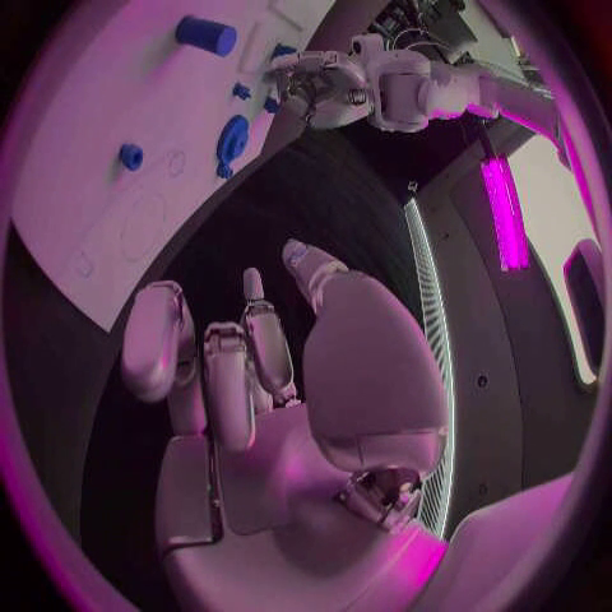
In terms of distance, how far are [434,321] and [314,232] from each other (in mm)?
1213

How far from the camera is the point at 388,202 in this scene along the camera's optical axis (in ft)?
5.865

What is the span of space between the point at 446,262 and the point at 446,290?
0.260m

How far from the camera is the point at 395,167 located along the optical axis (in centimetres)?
190.5

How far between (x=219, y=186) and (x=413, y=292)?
1.693 metres

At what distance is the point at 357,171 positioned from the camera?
5.205 ft

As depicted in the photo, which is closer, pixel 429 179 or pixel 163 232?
pixel 163 232

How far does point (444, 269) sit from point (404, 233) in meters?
0.626

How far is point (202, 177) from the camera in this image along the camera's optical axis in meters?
0.190

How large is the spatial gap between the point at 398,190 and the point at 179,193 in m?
2.814

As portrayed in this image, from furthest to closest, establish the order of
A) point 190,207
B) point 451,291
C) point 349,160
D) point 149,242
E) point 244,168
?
1. point 349,160
2. point 451,291
3. point 244,168
4. point 190,207
5. point 149,242

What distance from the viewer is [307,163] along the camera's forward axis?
1140 mm

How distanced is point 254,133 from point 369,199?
156.8 centimetres

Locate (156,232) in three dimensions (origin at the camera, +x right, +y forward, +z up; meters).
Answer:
(-0.171, 0.153, 0.070)

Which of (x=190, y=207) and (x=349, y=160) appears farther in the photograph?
(x=349, y=160)

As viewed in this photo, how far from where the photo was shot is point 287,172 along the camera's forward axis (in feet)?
3.239

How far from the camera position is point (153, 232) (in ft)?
0.488

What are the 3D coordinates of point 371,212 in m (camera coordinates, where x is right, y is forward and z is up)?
(0.656, 1.421, 0.695)

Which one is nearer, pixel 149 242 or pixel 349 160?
pixel 149 242

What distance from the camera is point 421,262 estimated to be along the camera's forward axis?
1.578m

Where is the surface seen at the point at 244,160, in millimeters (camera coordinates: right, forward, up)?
(-112, 282, 231)

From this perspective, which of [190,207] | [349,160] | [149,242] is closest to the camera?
[149,242]

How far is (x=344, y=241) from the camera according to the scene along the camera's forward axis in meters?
1.068
